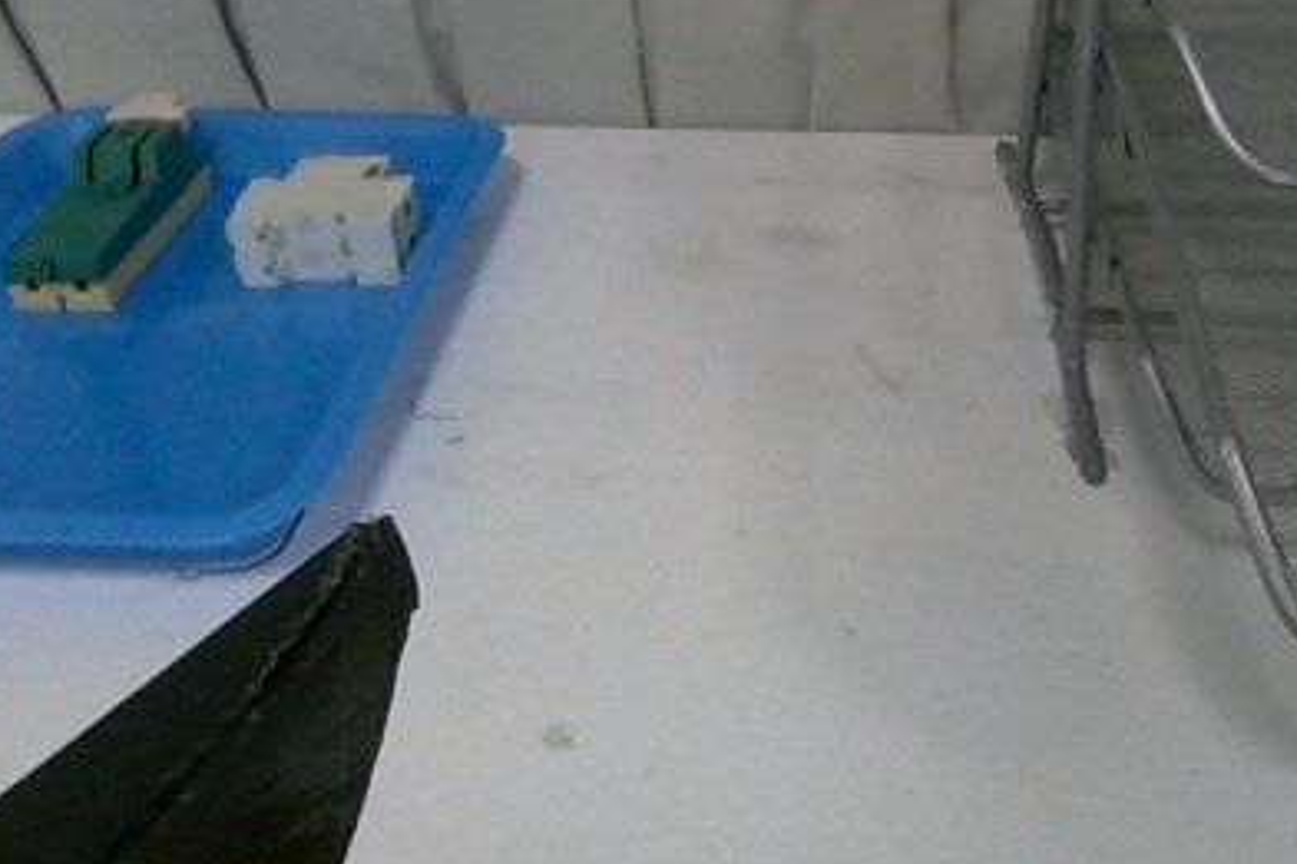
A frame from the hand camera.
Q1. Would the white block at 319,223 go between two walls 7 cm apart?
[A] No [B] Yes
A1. A

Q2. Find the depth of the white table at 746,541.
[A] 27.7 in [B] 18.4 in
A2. B

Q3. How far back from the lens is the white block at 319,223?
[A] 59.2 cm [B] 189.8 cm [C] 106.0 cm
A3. A

